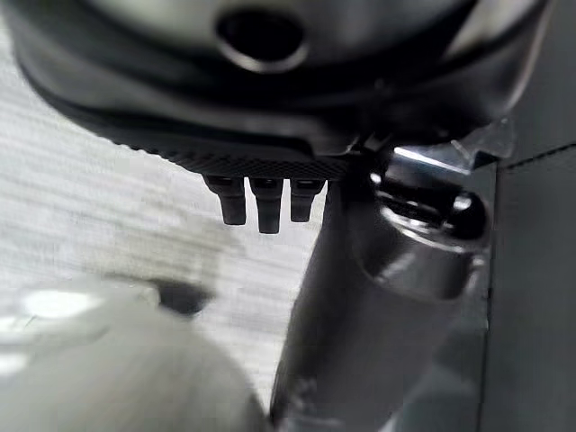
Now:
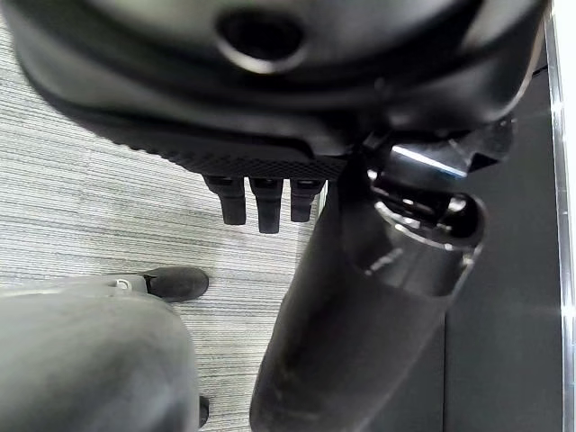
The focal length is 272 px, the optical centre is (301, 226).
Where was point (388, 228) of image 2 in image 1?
moved
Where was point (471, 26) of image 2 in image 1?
on the gripper
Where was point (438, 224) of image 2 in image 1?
on the gripper
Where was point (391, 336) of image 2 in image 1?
on the gripper
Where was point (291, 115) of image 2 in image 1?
on the gripper
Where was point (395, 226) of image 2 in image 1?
moved
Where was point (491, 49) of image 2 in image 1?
on the gripper
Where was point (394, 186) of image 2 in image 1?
on the gripper
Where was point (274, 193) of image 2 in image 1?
on the gripper
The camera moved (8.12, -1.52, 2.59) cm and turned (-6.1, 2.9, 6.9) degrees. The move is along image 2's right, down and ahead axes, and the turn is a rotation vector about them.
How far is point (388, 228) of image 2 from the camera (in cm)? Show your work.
Match in image 1: it moved, so can't triangulate
Depth ≈ 6.9 cm
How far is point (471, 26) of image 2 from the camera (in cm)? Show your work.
Match in image 1: it moves with the camera, so can't triangulate
Depth ≈ 4.3 cm
